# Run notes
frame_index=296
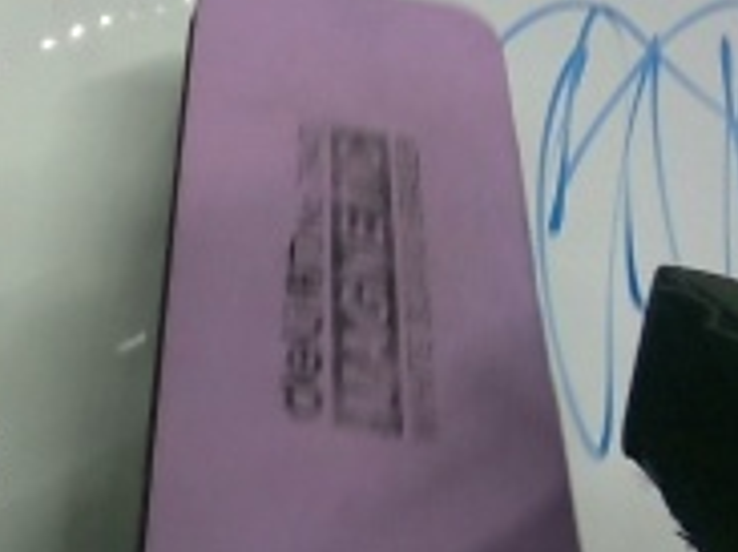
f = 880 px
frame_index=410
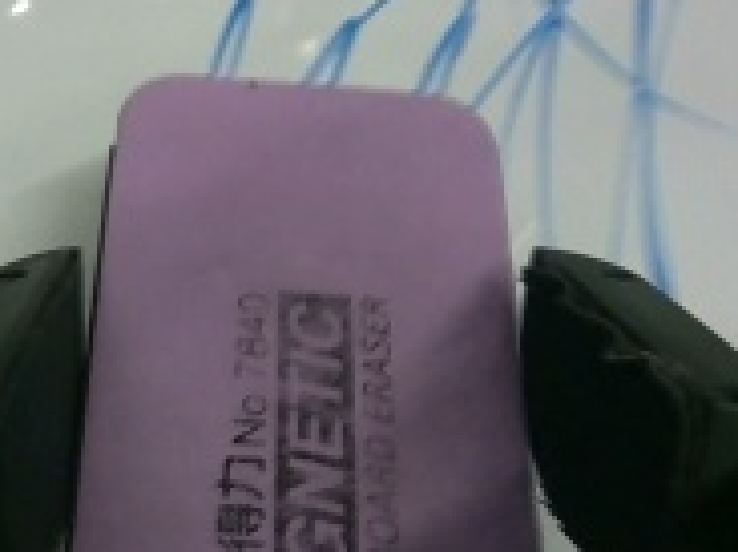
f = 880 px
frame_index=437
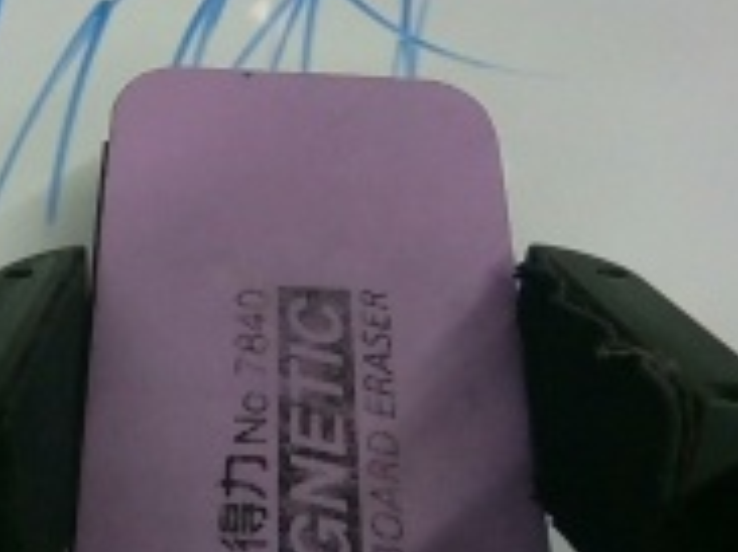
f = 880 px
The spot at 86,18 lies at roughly 15.0 cm from the camera.
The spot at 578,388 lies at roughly 8.3 cm from the camera.
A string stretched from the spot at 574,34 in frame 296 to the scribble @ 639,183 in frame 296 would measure 4.0 cm.
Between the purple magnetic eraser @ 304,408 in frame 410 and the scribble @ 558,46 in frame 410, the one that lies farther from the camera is the scribble.
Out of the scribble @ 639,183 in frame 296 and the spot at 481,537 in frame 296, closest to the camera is the spot at 481,537 in frame 296.
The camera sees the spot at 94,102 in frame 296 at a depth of 15.3 cm.
